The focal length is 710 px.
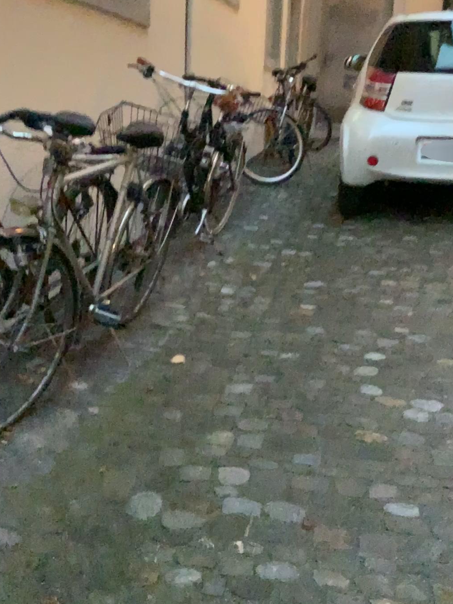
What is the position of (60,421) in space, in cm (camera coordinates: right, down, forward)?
(-56, 40, 240)

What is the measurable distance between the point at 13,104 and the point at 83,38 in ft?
2.61

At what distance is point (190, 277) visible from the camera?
385cm

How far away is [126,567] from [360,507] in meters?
0.65

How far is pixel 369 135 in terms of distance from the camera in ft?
15.8

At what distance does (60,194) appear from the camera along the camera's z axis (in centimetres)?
269

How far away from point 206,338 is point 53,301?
0.79m

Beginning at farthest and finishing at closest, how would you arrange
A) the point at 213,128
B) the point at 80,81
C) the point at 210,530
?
the point at 213,128 → the point at 80,81 → the point at 210,530

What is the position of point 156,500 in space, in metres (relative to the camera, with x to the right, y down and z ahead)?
(-0.20, 0.56, 2.01)

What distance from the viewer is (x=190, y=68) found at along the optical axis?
4.81 metres

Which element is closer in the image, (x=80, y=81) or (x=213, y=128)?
(x=80, y=81)

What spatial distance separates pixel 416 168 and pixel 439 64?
767 millimetres

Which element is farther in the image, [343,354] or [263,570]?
[343,354]

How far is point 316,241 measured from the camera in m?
4.61

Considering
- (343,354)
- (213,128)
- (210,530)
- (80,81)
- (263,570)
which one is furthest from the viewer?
(213,128)

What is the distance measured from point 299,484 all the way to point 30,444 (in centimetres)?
85

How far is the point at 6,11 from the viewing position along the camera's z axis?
103 inches

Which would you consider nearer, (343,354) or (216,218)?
(343,354)

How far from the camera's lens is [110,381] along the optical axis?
269 cm

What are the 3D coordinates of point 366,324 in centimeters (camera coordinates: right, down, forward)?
(64, 10, 322)

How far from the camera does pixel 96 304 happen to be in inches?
101

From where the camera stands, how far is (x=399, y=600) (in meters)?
1.62

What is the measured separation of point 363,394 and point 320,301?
0.99 m
